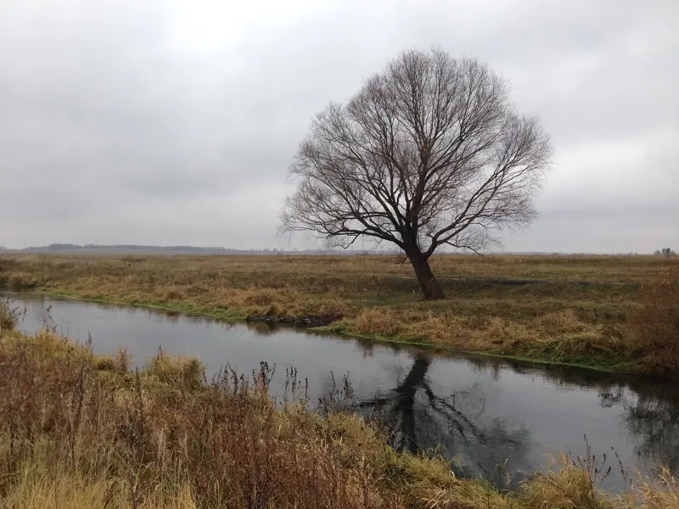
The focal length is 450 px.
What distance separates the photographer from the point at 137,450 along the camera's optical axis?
13.4ft

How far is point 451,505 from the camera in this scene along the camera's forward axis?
15.4 ft

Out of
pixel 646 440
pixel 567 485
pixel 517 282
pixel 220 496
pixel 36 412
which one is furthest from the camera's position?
pixel 517 282

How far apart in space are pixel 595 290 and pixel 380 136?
12052 mm

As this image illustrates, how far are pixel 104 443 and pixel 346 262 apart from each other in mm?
41216

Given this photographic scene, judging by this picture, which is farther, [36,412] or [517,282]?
[517,282]

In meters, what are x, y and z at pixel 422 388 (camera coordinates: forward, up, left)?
(10.66, -3.21, -1.97)

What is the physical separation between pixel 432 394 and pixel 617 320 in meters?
8.50

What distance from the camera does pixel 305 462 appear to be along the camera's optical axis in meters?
4.14

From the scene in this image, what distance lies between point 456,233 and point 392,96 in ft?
23.0

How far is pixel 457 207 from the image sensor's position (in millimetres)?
20469

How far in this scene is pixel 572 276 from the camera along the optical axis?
25.2 metres

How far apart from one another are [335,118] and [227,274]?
15.7 meters

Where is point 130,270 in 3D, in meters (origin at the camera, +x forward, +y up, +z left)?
(36.72, -1.29, 17.19)

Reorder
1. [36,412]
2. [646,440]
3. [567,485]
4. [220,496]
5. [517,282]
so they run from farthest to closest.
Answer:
[517,282], [646,440], [567,485], [36,412], [220,496]

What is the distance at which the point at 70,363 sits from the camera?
7.18 metres

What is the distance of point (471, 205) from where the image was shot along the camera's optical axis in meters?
20.6

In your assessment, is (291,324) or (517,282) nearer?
(291,324)

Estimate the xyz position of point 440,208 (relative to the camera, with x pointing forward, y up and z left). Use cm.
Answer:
(2011, 208, -453)

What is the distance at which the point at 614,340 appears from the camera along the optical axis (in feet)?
42.9

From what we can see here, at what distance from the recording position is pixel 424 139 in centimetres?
2045

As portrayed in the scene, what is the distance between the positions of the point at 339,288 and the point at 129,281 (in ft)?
52.5

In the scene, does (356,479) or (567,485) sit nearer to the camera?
(356,479)
